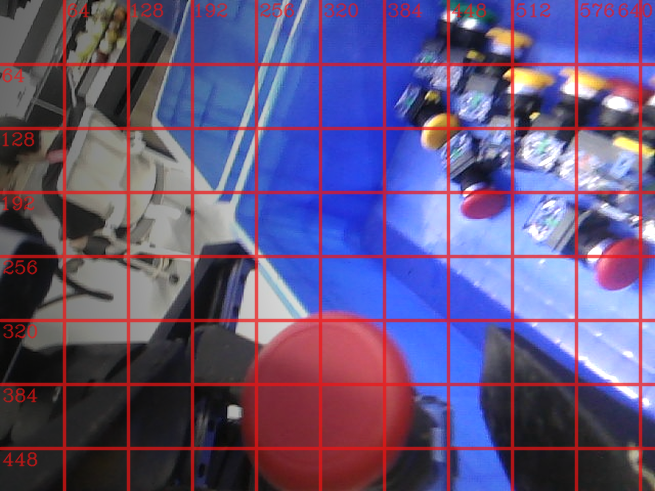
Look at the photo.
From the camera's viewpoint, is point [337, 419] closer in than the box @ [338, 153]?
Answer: Yep
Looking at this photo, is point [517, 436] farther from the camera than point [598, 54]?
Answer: Nope
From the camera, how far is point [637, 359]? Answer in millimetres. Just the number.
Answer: 311
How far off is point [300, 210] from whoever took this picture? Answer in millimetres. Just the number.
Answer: 532
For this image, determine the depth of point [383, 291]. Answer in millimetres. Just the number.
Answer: 469
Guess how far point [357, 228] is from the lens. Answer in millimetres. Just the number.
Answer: 567
